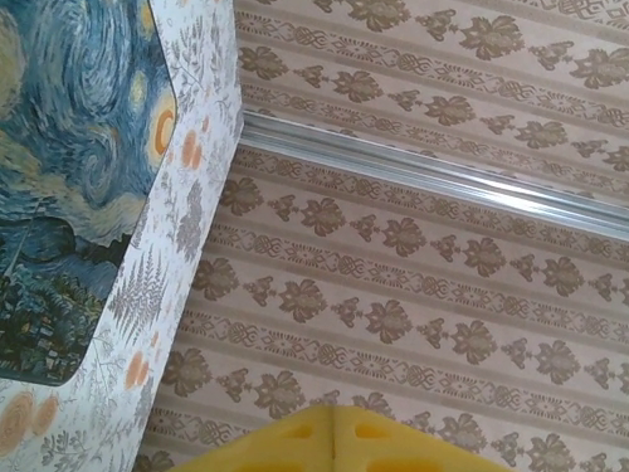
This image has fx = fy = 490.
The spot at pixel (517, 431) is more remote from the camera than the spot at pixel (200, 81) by 20.2 centimeters.
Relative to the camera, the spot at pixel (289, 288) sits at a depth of 74.6 centimeters.
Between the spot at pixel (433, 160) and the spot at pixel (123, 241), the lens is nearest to the spot at pixel (123, 241).
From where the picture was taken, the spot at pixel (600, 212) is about 81.1 centimeters away.
